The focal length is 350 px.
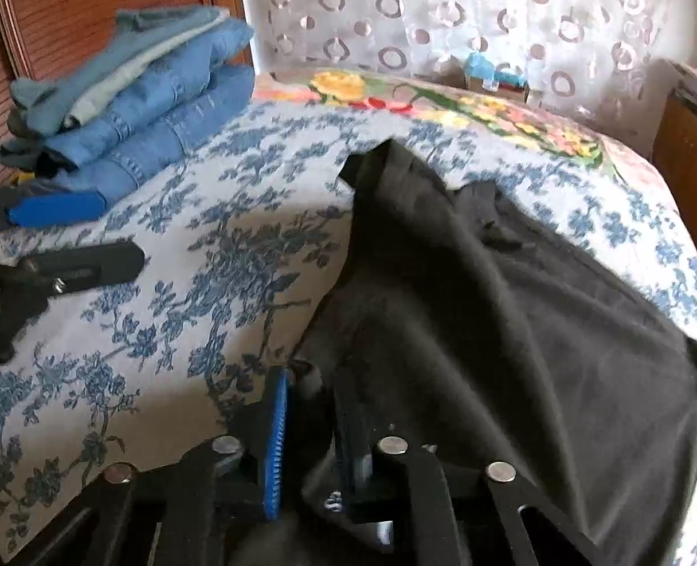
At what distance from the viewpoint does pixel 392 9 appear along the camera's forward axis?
5.031ft

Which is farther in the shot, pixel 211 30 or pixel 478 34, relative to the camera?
pixel 478 34

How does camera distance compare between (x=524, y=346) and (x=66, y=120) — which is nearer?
(x=524, y=346)

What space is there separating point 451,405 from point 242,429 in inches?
3.01

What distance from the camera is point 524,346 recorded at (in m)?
0.135

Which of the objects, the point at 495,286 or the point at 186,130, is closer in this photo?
the point at 495,286

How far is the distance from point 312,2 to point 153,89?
1968mm

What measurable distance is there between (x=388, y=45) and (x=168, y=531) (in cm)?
213.5

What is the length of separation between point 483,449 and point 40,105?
390 mm

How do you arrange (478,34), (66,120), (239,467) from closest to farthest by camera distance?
(239,467)
(66,120)
(478,34)

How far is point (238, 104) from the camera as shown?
34.3 cm

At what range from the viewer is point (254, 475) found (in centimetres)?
6.9

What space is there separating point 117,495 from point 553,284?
0.202 metres

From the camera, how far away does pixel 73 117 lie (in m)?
0.218

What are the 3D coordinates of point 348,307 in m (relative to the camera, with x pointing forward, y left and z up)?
(0.152, 0.000, -0.010)

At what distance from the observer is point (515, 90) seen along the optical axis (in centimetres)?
148.3

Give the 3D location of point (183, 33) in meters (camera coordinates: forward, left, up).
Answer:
(0.261, 0.144, 0.240)

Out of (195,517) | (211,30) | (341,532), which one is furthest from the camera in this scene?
(211,30)

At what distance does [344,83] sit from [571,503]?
119.6 cm

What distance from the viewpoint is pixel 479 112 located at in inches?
37.85

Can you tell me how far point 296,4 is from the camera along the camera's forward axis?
1647mm

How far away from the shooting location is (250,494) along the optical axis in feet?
0.204

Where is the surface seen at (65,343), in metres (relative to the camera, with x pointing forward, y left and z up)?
(0.154, 0.154, -0.032)
